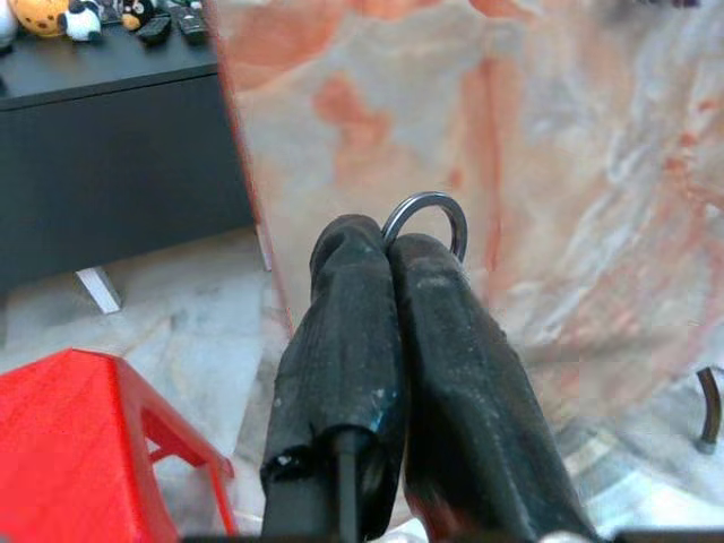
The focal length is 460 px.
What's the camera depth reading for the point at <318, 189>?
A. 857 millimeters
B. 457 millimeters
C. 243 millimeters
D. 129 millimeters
C
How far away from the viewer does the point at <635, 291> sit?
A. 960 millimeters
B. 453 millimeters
B
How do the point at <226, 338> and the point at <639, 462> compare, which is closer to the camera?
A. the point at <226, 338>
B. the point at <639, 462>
B
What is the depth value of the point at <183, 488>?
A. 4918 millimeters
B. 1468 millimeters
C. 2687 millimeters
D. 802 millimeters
D
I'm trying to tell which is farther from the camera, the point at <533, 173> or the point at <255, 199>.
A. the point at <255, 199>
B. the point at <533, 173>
B
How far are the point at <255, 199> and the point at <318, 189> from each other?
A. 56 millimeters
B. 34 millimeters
B
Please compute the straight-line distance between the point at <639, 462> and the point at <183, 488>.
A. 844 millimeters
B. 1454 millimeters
A
